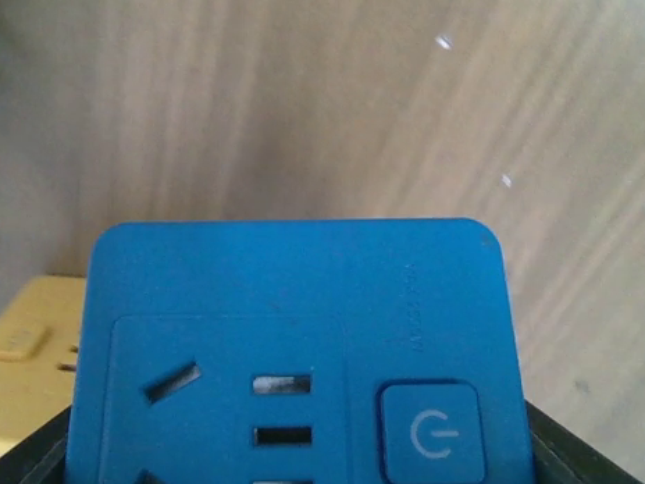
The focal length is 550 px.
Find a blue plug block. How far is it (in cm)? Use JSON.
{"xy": [296, 385], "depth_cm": 7.5}
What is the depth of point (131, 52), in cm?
13.1
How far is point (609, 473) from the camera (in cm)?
6.2
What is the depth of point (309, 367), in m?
0.075
